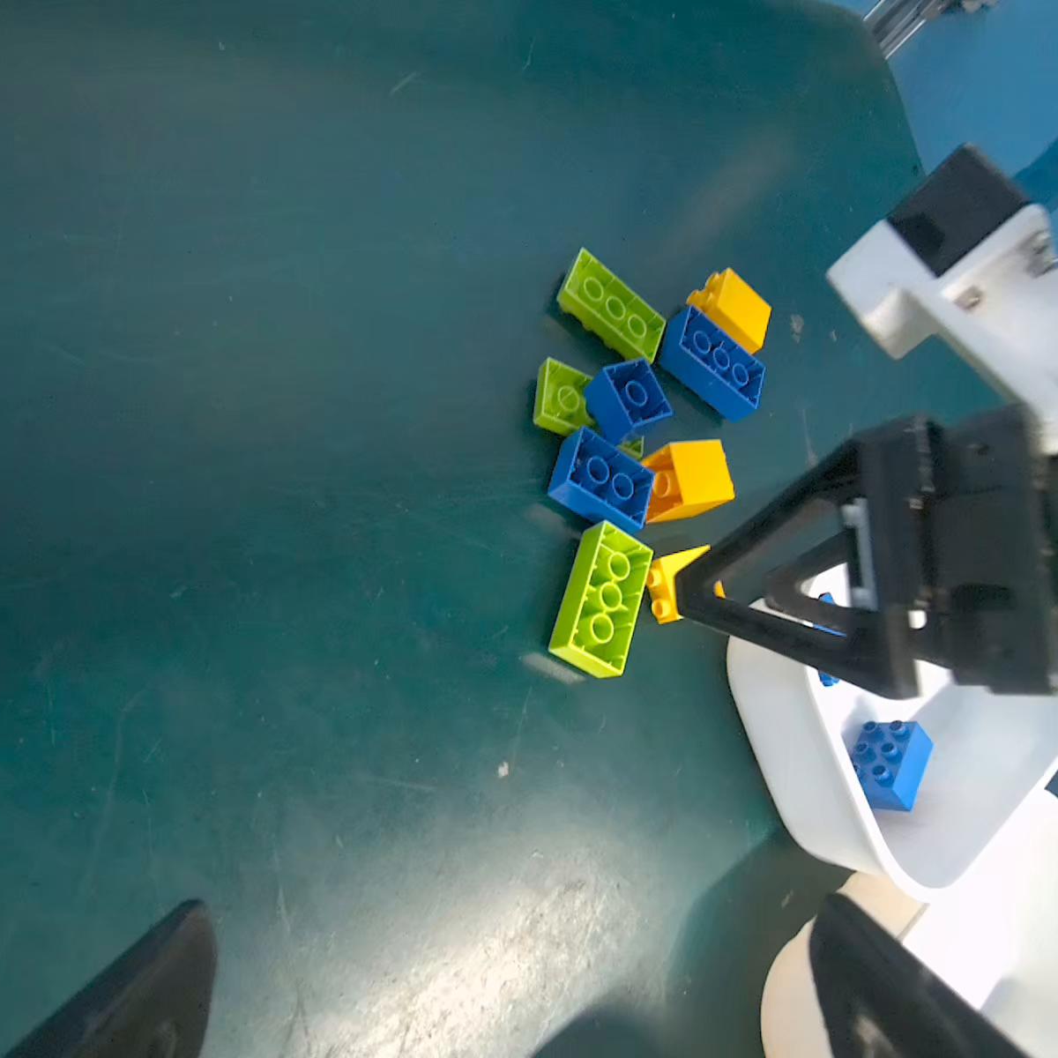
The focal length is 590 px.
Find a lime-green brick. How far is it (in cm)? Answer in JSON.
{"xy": [613, 560], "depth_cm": 29.3}
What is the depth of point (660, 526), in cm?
33.1
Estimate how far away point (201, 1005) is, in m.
0.087
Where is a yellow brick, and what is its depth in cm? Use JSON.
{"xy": [730, 302], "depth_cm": 34.5}
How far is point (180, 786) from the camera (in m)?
0.208
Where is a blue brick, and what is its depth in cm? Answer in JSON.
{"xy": [601, 482], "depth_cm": 29.8}
